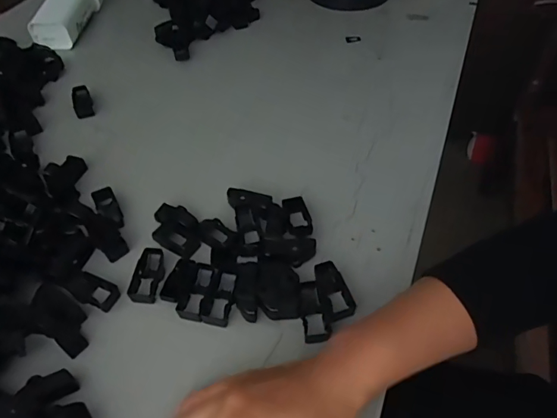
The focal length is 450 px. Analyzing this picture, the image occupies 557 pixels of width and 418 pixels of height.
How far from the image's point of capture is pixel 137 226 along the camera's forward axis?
473mm

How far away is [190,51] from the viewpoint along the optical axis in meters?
0.707

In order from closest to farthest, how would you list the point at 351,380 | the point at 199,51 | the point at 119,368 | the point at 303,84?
1. the point at 351,380
2. the point at 119,368
3. the point at 303,84
4. the point at 199,51

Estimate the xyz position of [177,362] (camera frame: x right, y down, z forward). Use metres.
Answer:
(-0.085, 0.128, 0.377)

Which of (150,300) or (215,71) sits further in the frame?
(215,71)

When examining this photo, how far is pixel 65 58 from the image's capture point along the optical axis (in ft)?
2.364

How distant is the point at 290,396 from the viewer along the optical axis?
0.279 meters

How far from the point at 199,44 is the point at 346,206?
403 millimetres

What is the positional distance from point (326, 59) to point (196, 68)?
196mm

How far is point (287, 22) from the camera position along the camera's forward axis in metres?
0.766

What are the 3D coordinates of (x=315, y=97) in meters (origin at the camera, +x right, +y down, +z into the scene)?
(0.051, -0.153, 0.622)

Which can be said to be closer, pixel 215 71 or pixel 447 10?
pixel 215 71

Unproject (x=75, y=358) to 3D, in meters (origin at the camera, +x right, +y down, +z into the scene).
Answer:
(-0.168, 0.124, 0.375)

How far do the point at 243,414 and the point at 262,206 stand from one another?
0.749 ft

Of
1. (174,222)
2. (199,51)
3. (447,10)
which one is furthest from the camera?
(447,10)

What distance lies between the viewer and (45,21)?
27.49 inches

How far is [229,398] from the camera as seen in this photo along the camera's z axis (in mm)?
285

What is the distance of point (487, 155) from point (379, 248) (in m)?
0.972

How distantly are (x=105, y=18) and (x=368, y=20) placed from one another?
457 mm

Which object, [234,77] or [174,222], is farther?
[234,77]

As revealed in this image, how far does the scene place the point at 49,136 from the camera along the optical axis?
1.890 ft

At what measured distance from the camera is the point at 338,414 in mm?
279

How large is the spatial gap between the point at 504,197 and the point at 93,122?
3.512 feet
